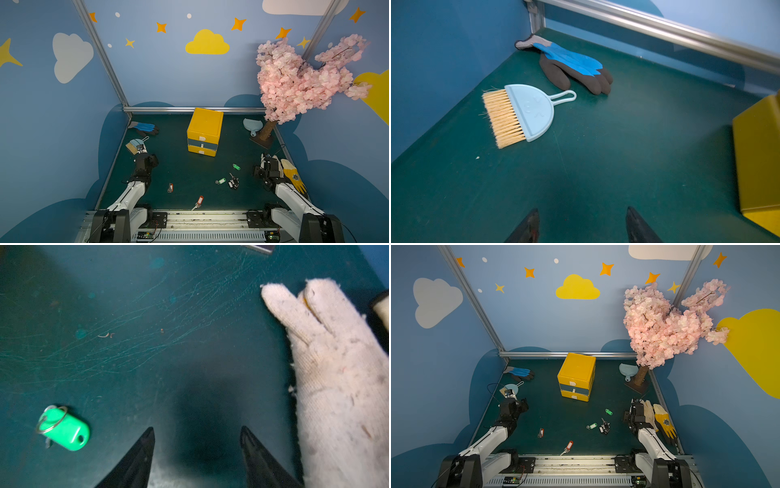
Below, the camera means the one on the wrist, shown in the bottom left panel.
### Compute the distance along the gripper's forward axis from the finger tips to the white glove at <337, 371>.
About 40 mm.

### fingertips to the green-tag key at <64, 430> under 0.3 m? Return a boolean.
true

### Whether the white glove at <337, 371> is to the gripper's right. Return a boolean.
true

